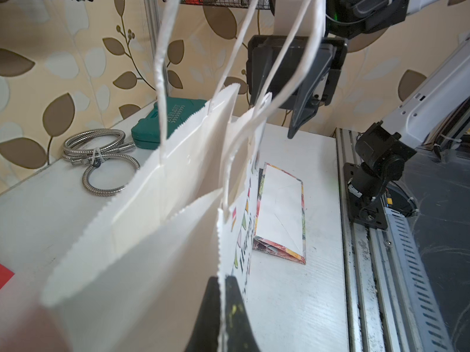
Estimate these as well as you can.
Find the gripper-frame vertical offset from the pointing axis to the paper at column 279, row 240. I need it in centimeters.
The gripper should go 18.0 centimeters down.

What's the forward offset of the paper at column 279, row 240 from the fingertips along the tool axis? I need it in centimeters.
Around 21.7 centimeters forward.

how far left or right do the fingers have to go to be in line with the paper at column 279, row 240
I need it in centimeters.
From here, 10.7 centimeters to the right.

